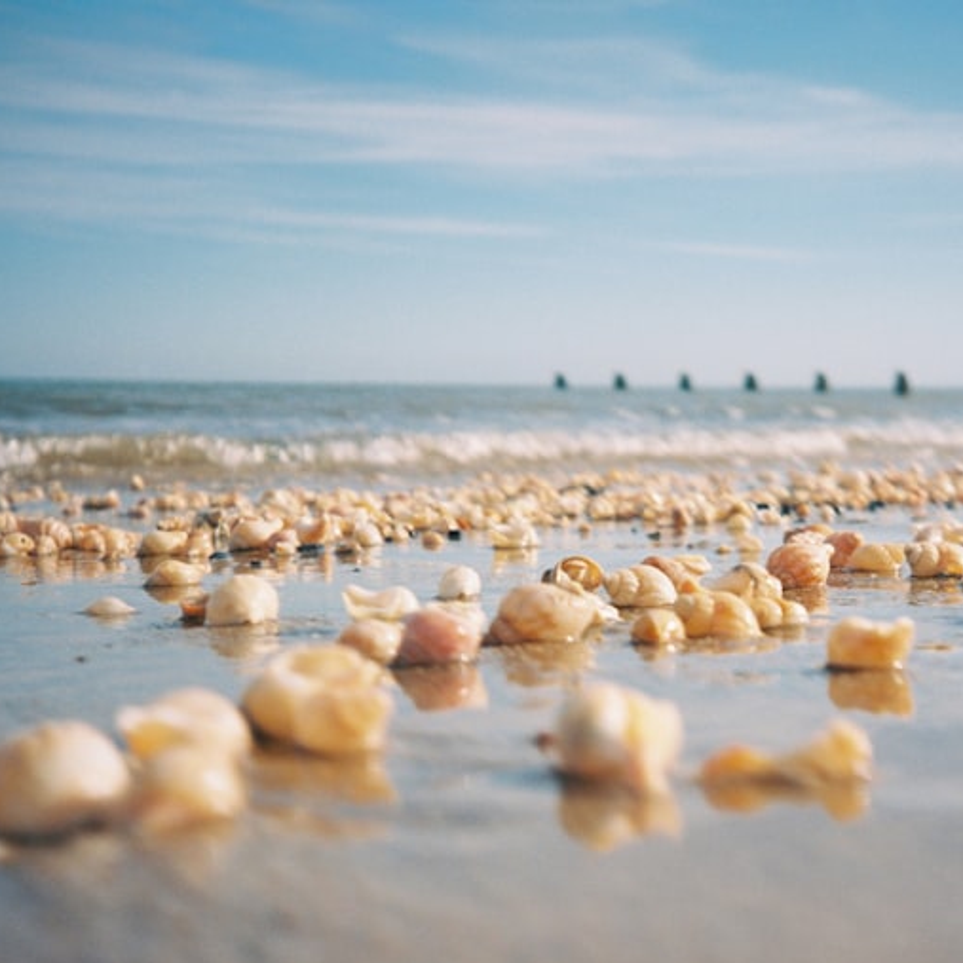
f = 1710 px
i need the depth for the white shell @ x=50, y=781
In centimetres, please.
35.6 cm.
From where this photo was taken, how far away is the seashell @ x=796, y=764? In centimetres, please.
41.1 cm.
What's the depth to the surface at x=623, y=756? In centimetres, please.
39.7 cm.
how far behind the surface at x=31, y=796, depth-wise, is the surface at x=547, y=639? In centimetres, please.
25.9 cm.
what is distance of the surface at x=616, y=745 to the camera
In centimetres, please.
39.6 cm.
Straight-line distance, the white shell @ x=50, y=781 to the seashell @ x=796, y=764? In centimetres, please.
17.0 cm.
